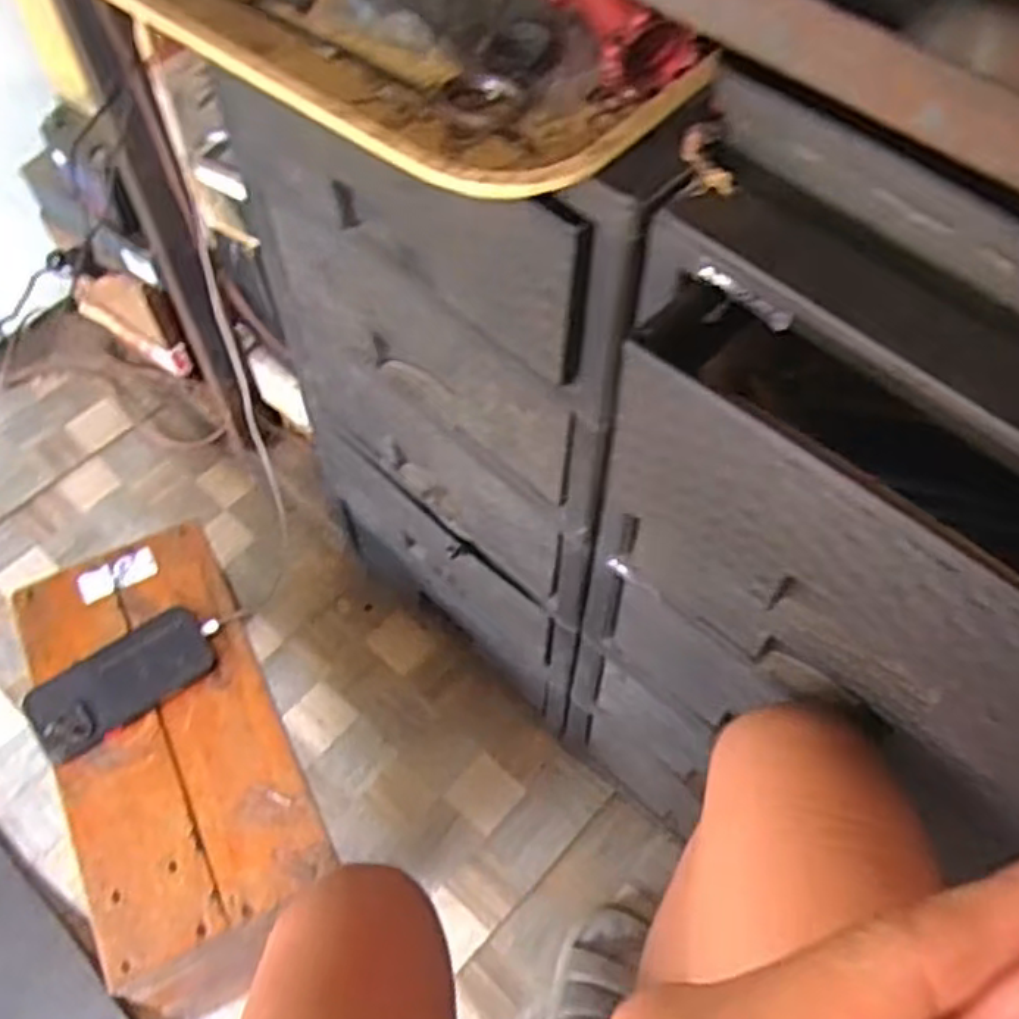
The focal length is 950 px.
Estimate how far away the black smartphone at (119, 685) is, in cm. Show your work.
Edges: (35, 734), (206, 634)
Real size across the line of sight ~ 18.5 cm
Apparent size = sqrt((206 - 35)**2 + (734 - 634)**2) = 198 px
Depth = focal length * real size / apparent size = 950 * 18.5 / 198 = 88.8 cm
